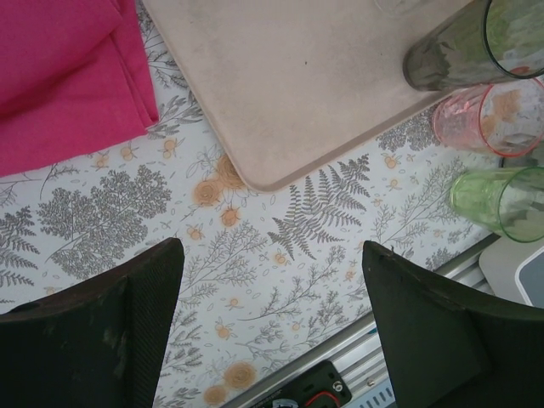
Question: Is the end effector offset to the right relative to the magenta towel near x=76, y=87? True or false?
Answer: True

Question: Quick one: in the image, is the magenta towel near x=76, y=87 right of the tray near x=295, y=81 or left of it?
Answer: Left

